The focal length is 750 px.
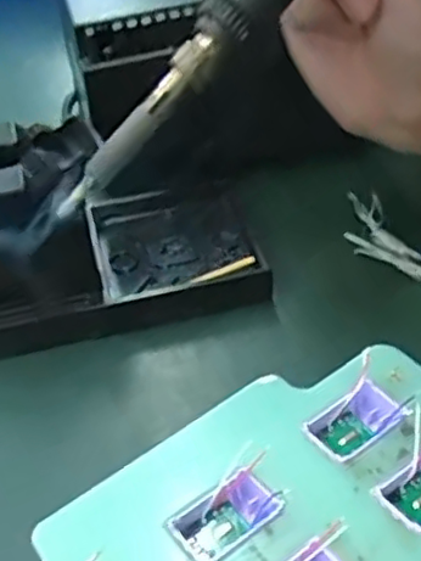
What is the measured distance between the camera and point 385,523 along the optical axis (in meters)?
0.215

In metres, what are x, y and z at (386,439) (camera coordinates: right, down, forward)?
(0.057, 0.051, 0.236)

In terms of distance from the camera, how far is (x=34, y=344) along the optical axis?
30.7 cm

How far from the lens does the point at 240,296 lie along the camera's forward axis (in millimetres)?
319

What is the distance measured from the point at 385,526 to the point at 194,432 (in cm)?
6.8

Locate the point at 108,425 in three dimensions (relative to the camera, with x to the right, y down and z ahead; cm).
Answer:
(-4.4, 6.3, 32.0)

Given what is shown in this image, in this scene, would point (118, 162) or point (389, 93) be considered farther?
point (389, 93)

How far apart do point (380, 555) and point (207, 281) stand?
0.474 feet

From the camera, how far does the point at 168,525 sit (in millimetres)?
216

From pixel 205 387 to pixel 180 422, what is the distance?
19mm

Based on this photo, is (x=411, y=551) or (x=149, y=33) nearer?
(x=411, y=551)

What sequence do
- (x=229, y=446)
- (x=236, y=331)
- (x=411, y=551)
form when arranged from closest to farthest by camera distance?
(x=411, y=551) < (x=229, y=446) < (x=236, y=331)

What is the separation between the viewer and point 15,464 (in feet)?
1.068

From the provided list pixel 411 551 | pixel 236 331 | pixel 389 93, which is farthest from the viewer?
pixel 236 331

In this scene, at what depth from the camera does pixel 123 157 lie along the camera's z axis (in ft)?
0.780

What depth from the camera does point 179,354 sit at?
1.044 ft

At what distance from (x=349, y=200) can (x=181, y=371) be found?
0.118 m

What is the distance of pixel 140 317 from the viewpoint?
31.2 centimetres

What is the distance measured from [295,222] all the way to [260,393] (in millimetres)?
122

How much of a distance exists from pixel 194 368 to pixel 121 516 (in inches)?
4.15

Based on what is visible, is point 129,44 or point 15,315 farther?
point 129,44

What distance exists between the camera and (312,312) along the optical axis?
1.058ft

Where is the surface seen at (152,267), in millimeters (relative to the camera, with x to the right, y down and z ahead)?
(-26, -5, 334)
